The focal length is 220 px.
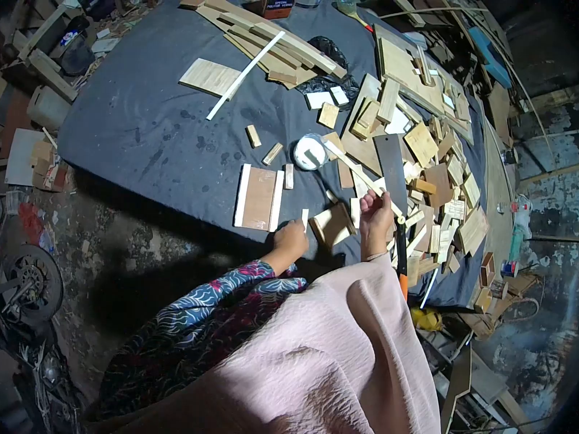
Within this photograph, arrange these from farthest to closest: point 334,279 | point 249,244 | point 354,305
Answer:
point 249,244, point 334,279, point 354,305

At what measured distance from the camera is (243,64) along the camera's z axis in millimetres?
530

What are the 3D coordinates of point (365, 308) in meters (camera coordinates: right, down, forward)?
(0.118, 0.139, 0.308)

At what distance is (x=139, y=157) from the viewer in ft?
1.508

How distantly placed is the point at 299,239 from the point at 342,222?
6.55 inches

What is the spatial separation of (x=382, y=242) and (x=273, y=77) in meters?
0.530

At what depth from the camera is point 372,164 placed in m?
0.629

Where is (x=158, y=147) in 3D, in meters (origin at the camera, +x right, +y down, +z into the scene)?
(-0.331, -0.179, 0.476)

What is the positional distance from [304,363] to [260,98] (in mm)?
616

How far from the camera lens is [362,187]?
61.3 centimetres

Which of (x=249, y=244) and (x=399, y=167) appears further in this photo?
(x=249, y=244)

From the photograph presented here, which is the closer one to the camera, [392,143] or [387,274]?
[387,274]

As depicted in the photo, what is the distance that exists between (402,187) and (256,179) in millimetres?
433

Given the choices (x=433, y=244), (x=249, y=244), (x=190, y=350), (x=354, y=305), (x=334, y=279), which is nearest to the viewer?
(x=190, y=350)

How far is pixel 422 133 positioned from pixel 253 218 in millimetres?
626

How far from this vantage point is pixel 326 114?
0.594 metres

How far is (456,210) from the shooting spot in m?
0.675

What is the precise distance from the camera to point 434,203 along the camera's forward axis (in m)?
0.677

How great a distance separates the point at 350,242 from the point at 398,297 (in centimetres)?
24.9

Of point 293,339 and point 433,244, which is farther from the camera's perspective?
point 433,244

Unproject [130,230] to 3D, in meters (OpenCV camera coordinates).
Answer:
(-0.974, 0.083, 1.110)

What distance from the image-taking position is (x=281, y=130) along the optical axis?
1.853 feet

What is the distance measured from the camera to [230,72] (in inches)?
20.30
